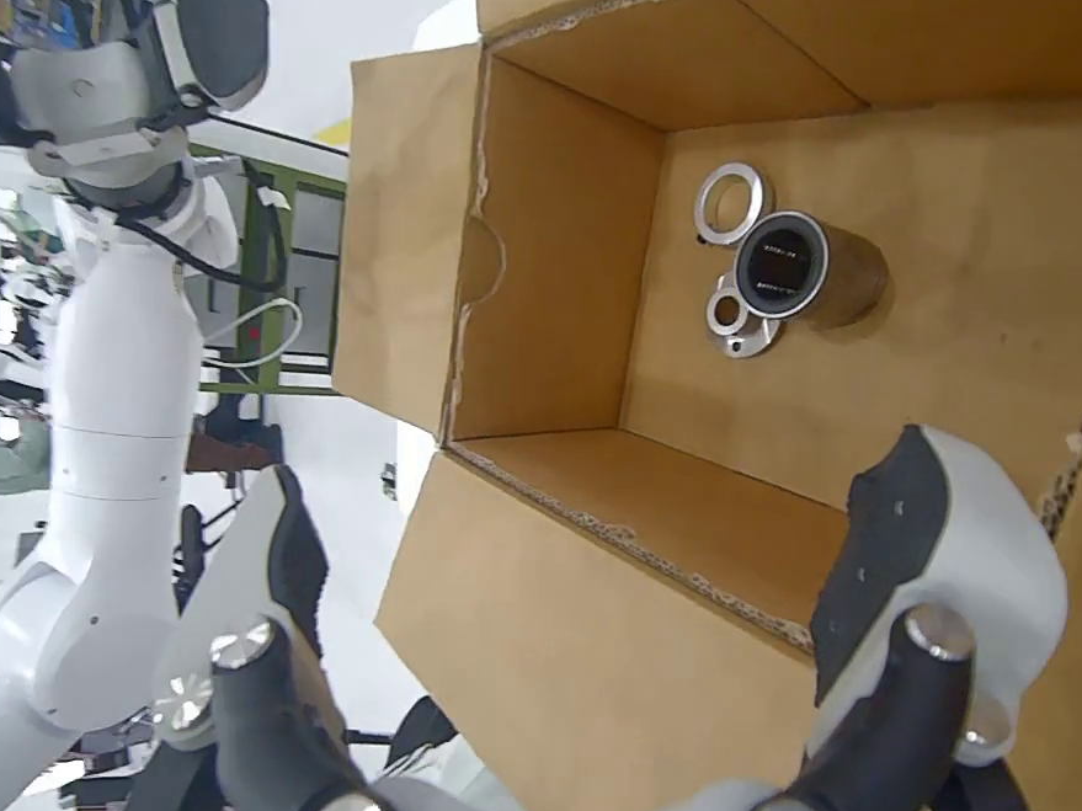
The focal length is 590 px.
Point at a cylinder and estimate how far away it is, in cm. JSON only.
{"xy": [808, 270], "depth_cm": 27.8}
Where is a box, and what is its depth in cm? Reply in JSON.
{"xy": [961, 39], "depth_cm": 21.3}
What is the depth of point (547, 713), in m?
0.261
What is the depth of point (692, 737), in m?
0.212
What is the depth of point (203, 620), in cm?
8.6
